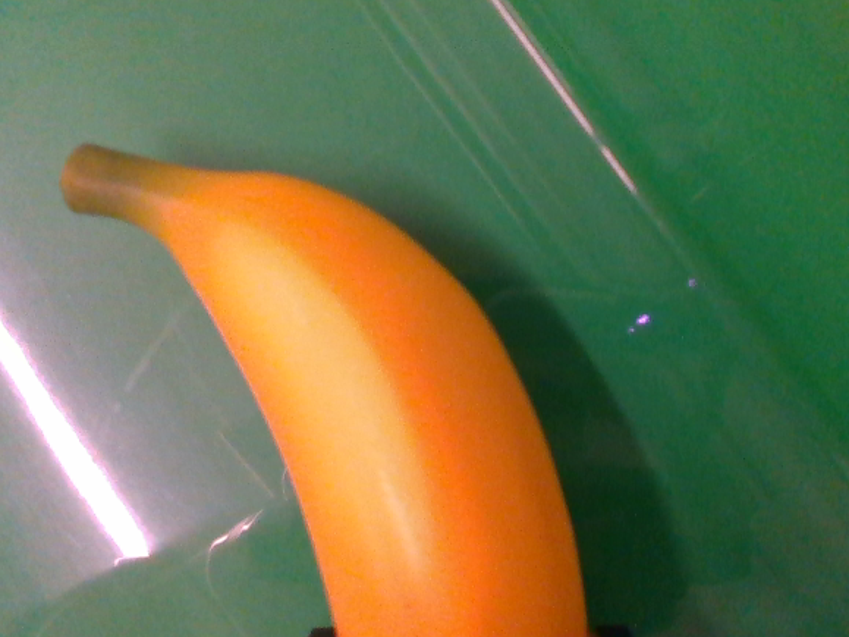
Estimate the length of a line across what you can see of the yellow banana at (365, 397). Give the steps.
Physical size ≈ 3.4 cm
Opposite edges: (280, 448), (490, 325)
Apparent size = sqrt((490 - 280)^2 + (448 - 325)^2) = 243 px
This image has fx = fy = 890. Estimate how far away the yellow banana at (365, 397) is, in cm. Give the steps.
Depth = focal length * physical size / apparent size = 890 * 3.4 / 243 = 12.5 cm
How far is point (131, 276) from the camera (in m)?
0.15
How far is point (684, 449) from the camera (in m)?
0.15
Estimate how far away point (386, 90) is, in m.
0.15
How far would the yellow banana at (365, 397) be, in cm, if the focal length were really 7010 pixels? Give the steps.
Depth = focal length * physical size / apparent size = 7010 * 3.4 / 243 = 98.1 cm
